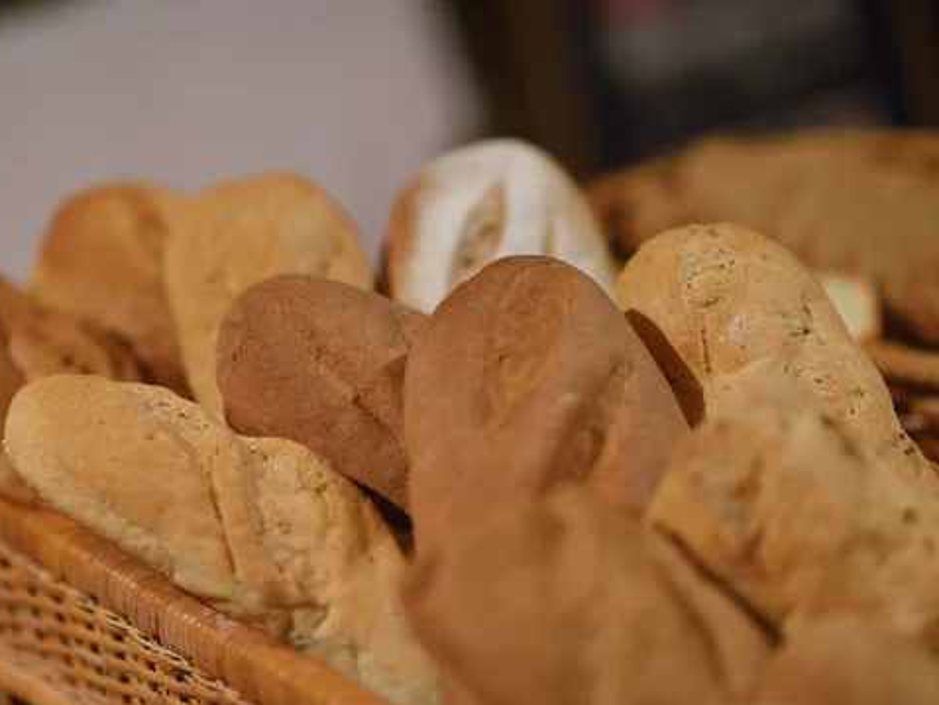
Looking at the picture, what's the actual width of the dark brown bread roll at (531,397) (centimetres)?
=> 7.3 centimetres
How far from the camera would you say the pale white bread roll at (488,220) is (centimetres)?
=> 82.2 centimetres
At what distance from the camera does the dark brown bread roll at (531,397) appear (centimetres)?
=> 62.0 centimetres
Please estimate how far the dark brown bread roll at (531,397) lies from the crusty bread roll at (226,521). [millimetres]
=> 98 millimetres
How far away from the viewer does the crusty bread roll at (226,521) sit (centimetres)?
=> 64.3 centimetres
